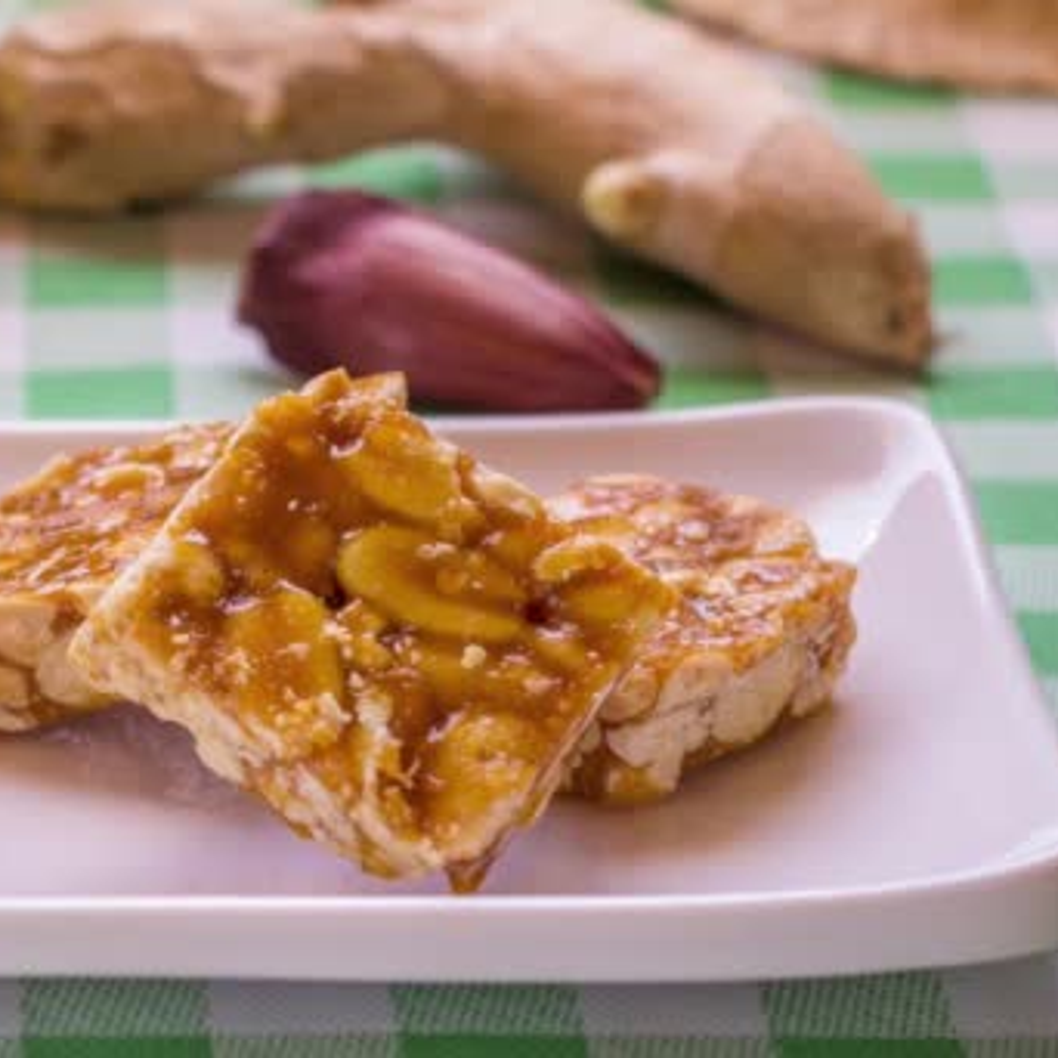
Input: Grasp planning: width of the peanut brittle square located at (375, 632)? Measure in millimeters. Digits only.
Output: 44
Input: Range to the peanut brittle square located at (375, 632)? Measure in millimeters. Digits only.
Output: 389
